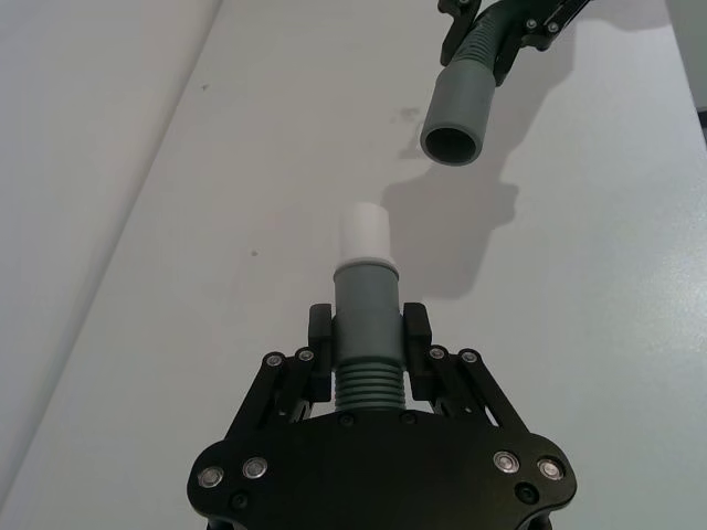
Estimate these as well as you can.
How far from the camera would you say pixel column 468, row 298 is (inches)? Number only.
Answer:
11.4
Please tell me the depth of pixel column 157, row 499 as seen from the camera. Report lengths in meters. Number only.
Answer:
0.249
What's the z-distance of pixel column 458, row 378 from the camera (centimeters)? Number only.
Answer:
14.1
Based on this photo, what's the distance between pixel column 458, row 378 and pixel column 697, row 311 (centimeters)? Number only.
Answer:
20.8
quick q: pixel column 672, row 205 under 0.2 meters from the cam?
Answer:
no
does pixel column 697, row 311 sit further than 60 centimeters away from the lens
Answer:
no
